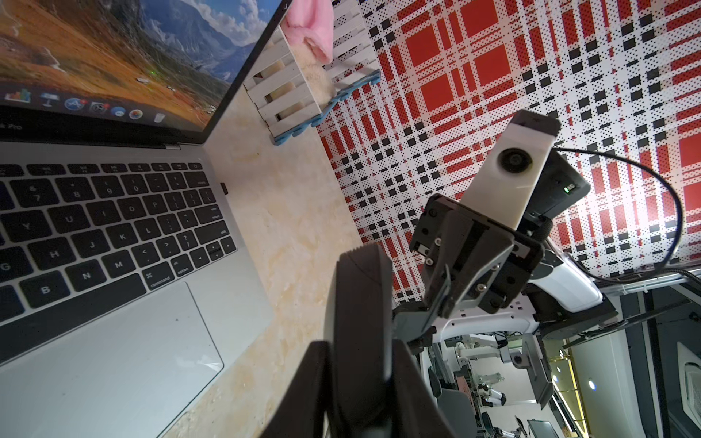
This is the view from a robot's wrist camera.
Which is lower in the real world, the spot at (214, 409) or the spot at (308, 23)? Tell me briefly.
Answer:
The spot at (214, 409) is lower.
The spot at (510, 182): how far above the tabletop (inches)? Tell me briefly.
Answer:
It's 11.3 in up.
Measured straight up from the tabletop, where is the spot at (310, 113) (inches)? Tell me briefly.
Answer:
It's 3.3 in up.
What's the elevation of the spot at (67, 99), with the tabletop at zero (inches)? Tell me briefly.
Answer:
It's 1.4 in up.
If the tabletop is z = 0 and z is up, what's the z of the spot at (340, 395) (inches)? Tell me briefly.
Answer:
It's 7.6 in up.
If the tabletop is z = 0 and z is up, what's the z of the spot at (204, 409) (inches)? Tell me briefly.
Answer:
Its height is 0.0 in.
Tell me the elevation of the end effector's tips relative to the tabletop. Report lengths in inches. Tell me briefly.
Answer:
I'd estimate 7.3 in.
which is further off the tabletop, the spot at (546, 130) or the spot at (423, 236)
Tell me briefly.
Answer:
It's the spot at (546, 130).
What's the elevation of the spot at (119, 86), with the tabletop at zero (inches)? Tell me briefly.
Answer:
Its height is 2.1 in.
